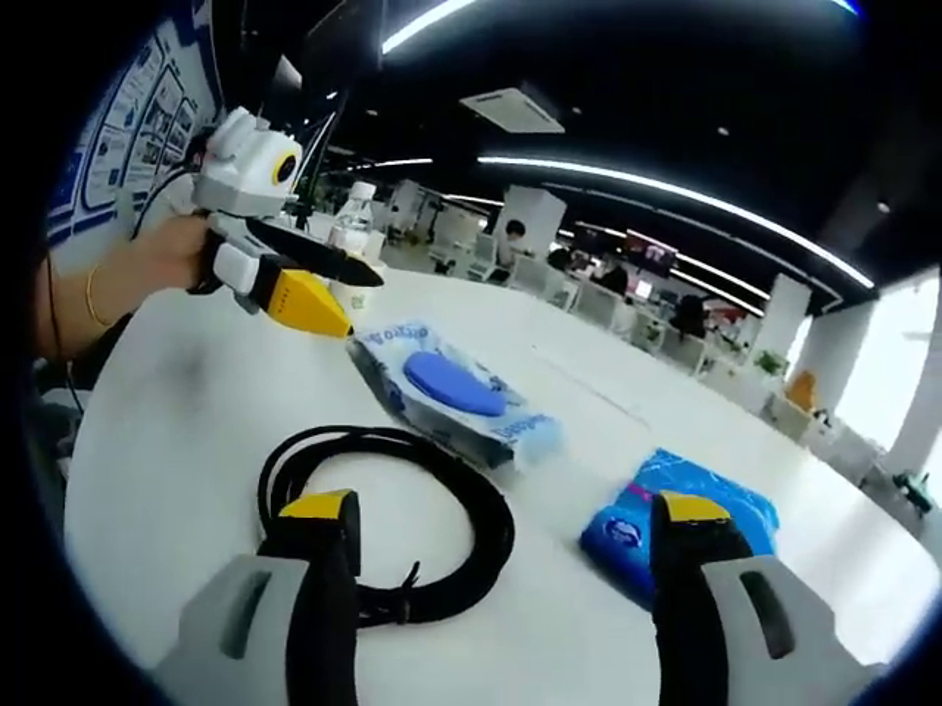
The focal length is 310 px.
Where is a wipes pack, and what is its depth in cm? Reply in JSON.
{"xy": [462, 405], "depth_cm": 25.4}
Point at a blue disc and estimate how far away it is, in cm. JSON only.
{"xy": [433, 374], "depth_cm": 28.1}
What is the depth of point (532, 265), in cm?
336.1
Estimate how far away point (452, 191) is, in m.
5.438
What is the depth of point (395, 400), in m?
0.242
